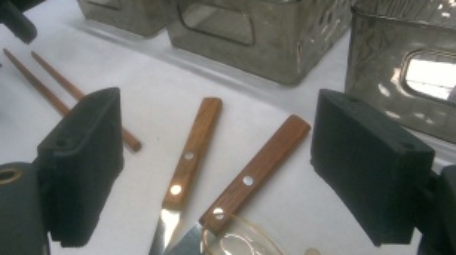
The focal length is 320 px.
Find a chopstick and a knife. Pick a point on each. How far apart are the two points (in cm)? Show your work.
Chopstick: pixel (129, 140), depth: about 24.9 cm
Knife: pixel (239, 193), depth: about 18.8 cm
Offset in the image plane: about 7.8 cm
Depth offset = 24.9 - 18.8 = 6.1 cm
Distance = sqrt(offset in the image plane^2 + depth offset^2) = sqrt(7.8^2 + 6.1^2) = 9.9 cm
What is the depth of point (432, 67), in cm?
19.7
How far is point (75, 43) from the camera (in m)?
0.406
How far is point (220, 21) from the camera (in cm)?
29.3
